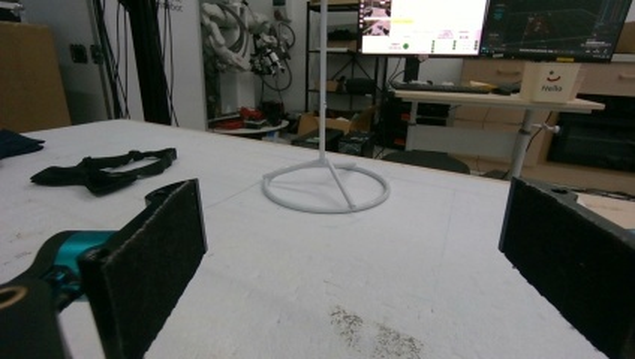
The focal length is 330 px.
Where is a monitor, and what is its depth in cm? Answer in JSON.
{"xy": [430, 27], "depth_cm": 160.5}
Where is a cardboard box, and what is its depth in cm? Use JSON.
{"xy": [33, 108], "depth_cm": 163.8}
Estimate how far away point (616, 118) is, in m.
2.034
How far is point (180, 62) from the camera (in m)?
2.330
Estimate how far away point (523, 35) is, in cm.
154.9
